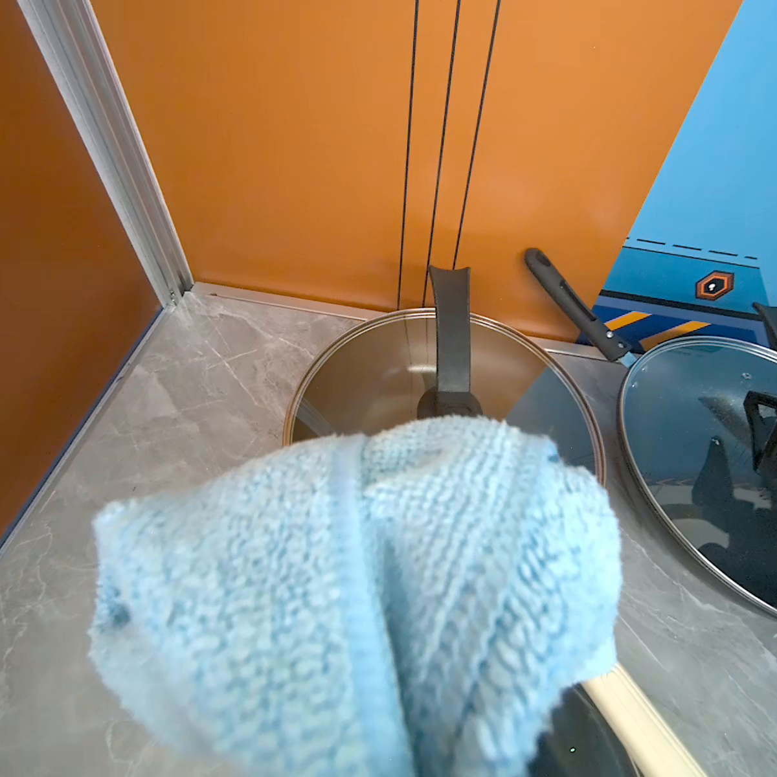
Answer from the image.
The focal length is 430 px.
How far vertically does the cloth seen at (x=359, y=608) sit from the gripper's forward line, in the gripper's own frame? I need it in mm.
30 up
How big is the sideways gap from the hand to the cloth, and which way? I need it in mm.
9 to the left
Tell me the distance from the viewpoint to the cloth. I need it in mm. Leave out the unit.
66
